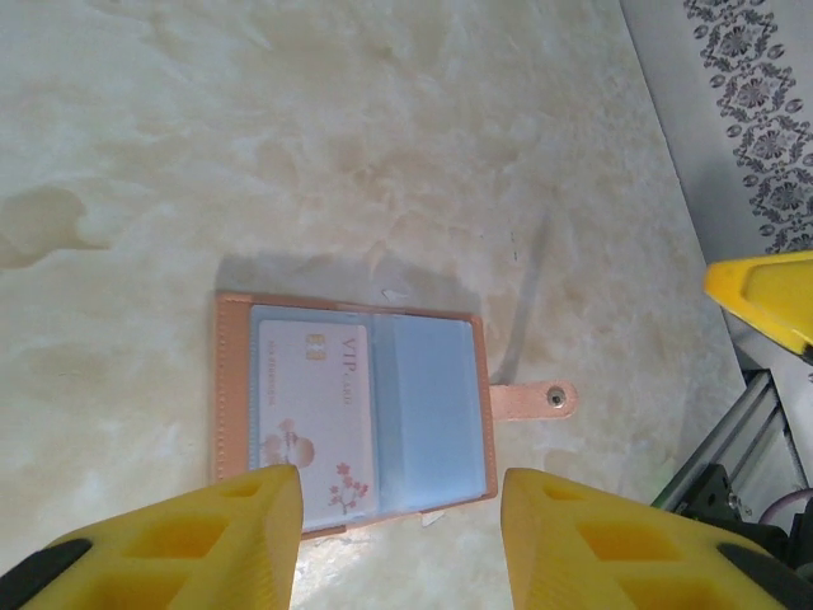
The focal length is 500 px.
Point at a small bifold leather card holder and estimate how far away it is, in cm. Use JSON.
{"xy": [374, 399], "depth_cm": 23.9}
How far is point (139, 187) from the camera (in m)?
0.203
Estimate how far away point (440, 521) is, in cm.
26.1
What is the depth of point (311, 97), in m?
0.266
